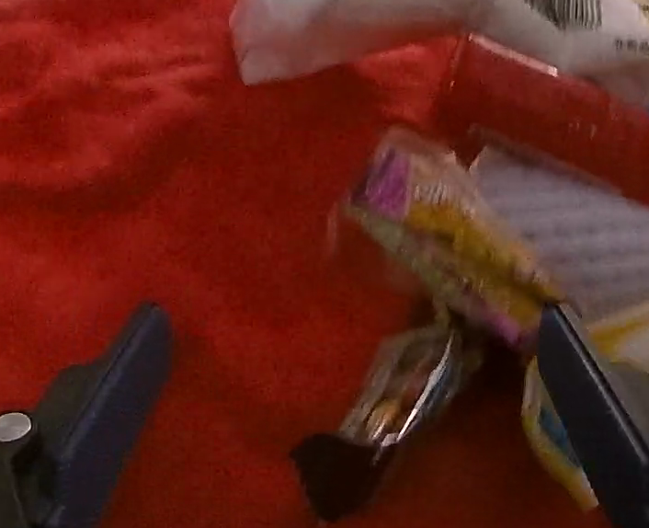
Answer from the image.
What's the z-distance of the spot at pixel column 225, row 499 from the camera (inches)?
That's 4.5 inches.
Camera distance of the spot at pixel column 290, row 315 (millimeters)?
I'd say 141 millimeters.
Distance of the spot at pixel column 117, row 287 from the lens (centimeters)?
It's roughly 13.0 centimeters from the lens.
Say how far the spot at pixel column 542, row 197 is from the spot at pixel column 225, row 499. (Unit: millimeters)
Roughly 119 millimeters.
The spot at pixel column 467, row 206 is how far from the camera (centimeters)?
It's roughly 13.6 centimeters from the lens.
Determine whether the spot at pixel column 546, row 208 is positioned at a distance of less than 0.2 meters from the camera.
yes
